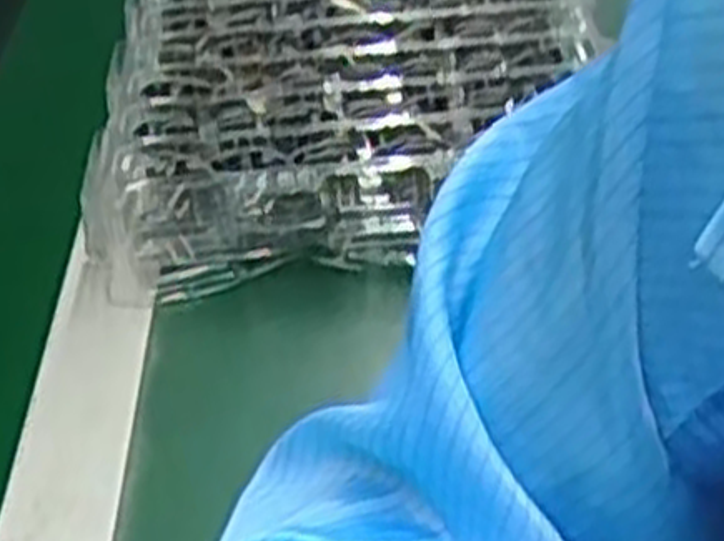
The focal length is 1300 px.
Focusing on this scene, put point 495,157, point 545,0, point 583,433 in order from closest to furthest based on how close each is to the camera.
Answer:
1. point 583,433
2. point 495,157
3. point 545,0

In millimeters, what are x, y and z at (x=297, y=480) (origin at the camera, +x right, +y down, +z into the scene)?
(-21, 69, 431)

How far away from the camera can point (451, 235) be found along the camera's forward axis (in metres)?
0.39

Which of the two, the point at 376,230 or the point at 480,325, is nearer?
the point at 480,325

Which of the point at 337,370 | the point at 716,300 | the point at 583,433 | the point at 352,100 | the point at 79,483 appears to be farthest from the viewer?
the point at 352,100

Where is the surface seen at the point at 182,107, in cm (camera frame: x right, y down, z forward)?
(-9.5, -8.6, 69.2)

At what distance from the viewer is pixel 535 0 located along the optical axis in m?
0.78

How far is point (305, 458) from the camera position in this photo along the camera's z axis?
17.00 inches

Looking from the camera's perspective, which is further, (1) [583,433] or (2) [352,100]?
(2) [352,100]

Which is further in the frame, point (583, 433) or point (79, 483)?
point (79, 483)

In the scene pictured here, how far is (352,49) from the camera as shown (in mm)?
738

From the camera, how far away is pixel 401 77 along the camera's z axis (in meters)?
0.71

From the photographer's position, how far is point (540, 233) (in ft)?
1.13

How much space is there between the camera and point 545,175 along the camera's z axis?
34.7cm

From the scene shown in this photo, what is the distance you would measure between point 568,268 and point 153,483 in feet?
0.87

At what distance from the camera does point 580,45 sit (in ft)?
2.44

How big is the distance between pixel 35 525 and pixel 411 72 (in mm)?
324

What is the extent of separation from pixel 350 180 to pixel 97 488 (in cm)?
19.2

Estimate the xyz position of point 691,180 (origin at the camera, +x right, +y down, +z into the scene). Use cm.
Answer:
(7.3, -2.0, 28.7)

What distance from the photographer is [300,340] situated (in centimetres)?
62.4

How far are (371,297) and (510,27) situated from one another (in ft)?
0.68

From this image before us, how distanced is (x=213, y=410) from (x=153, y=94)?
7.79 inches

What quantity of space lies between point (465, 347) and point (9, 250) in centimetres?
58.1
